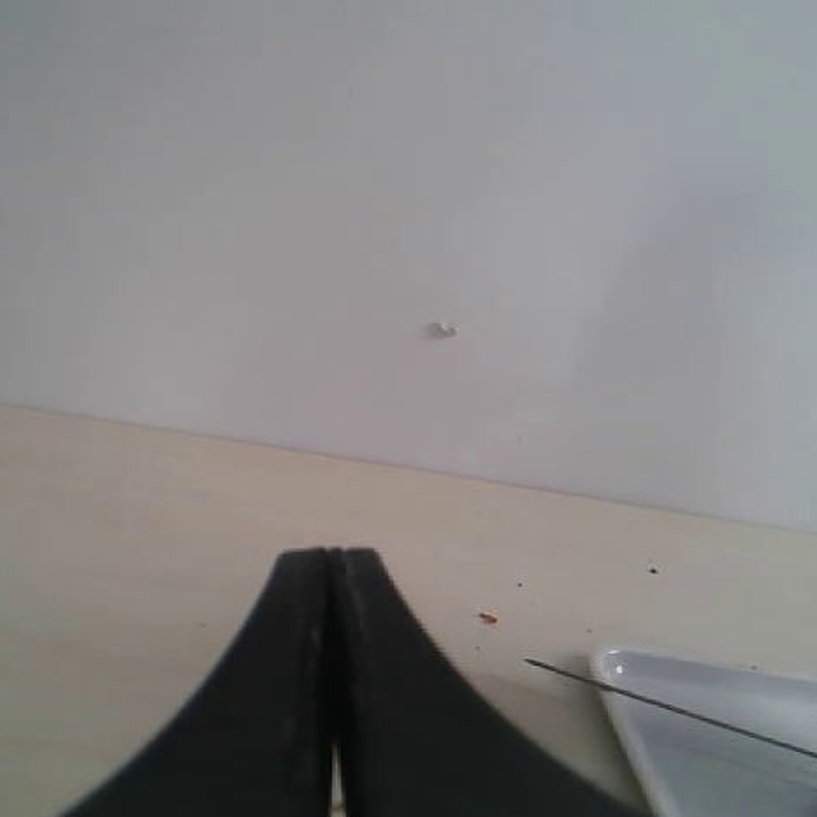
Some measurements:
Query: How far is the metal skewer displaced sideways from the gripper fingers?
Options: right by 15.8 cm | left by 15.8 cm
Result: right by 15.8 cm
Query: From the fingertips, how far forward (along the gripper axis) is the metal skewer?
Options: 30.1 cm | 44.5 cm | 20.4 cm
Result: 30.1 cm
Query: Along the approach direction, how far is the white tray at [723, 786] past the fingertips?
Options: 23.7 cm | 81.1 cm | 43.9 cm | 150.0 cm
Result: 23.7 cm
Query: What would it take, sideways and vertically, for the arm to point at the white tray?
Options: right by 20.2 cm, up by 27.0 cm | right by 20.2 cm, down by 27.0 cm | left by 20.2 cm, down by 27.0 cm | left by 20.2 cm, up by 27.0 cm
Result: right by 20.2 cm, down by 27.0 cm
